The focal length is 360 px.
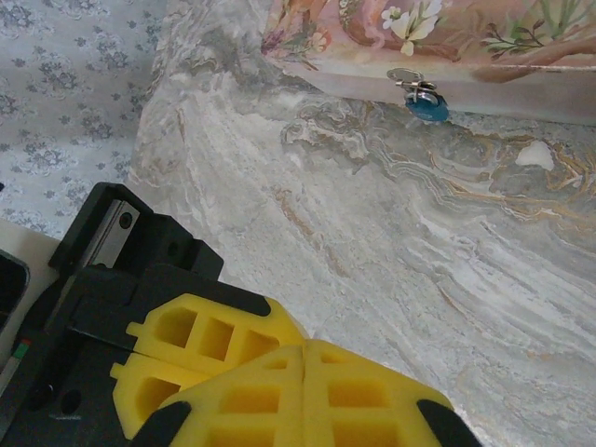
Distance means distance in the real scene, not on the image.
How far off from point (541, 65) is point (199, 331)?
7.17 inches

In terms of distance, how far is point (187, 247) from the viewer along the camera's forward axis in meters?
0.156

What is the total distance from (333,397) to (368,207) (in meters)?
0.245

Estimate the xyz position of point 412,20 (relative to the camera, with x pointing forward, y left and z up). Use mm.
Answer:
(204, -64, 115)

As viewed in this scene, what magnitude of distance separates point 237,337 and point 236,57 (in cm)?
40.0

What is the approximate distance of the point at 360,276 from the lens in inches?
12.03

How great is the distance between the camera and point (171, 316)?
0.345ft

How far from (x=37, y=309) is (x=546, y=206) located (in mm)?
269

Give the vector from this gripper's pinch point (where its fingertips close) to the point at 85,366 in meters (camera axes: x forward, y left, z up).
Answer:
(0.009, 0.062, -0.005)

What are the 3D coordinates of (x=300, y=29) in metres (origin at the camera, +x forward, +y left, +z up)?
(0.254, -0.001, 0.137)

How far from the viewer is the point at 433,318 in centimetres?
26.7

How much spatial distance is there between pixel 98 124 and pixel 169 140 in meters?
0.172

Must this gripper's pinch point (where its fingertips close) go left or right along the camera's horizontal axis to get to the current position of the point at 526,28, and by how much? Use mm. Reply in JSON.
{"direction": "right", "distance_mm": 105}

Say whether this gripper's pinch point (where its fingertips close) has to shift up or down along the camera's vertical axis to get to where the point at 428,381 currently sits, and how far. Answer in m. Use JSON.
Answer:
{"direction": "down", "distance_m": 0.080}

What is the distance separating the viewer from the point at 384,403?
0.219ft

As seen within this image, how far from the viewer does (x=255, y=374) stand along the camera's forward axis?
0.074 metres

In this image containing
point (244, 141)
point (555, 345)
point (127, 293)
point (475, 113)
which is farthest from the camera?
point (244, 141)

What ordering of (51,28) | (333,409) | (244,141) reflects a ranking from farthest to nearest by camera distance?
1. (51,28)
2. (244,141)
3. (333,409)

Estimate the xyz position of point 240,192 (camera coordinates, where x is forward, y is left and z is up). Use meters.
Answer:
(0.404, 0.065, 0.035)

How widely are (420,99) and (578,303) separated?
157 mm

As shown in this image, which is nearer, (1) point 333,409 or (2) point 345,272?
(1) point 333,409

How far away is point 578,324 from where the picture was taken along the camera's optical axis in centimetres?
21.5

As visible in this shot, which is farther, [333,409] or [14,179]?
[14,179]

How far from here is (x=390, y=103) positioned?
0.989 ft

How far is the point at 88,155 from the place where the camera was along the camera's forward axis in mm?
582

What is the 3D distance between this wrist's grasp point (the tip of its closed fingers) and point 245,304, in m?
0.025
